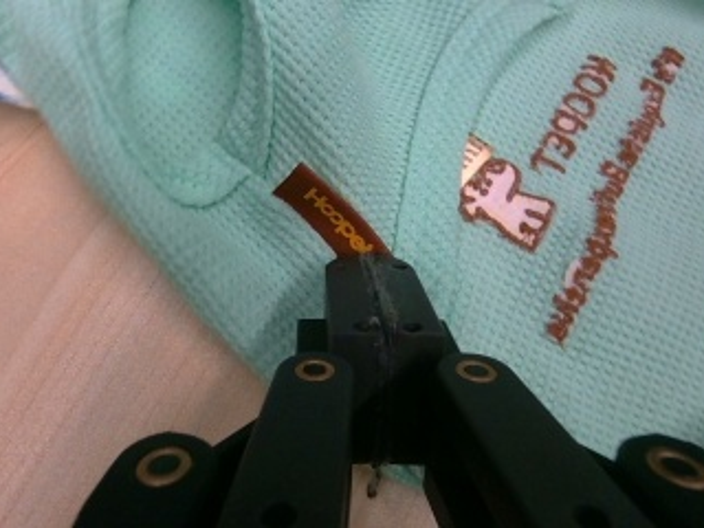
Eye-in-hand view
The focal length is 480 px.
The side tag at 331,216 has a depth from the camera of 4 inches.
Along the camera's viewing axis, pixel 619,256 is 4 inches out.
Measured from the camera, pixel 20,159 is 5 inches away.
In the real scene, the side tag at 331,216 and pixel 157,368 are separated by 2 inches, point to point.
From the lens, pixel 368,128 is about 4 inches away.
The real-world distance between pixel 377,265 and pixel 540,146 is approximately 2 inches.
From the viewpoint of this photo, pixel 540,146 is 5 inches away.
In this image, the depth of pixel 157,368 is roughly 4 inches.
